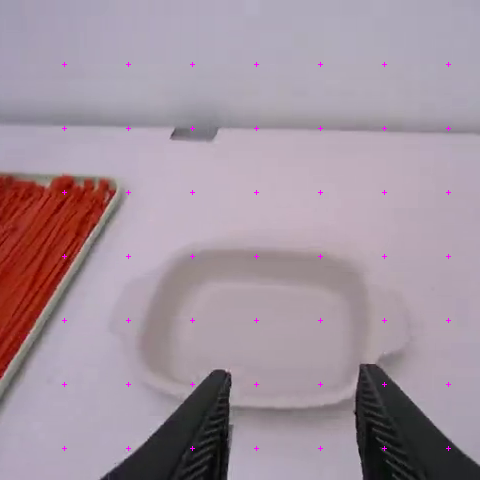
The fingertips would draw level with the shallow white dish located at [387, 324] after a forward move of 19 cm.
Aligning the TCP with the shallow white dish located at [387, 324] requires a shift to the right.
